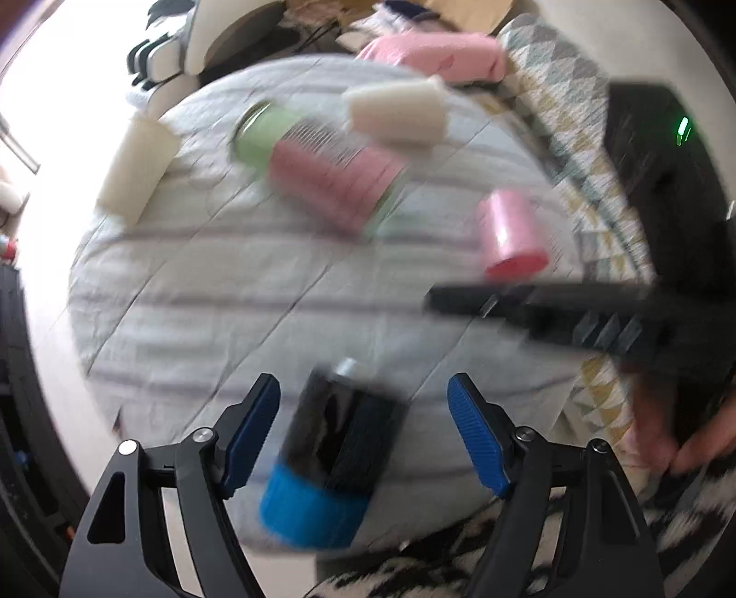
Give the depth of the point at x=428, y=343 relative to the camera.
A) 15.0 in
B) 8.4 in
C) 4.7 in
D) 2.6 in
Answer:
B
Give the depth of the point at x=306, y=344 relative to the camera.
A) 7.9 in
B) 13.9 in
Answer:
A
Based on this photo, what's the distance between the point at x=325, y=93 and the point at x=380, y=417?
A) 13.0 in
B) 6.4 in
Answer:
A
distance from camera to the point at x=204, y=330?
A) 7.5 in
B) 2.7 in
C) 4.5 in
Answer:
A
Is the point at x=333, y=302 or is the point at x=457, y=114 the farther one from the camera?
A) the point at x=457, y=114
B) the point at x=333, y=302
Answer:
A
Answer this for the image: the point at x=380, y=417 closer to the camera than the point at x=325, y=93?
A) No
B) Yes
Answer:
B
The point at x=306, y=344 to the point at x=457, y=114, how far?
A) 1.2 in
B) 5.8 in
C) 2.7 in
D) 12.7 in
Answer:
D
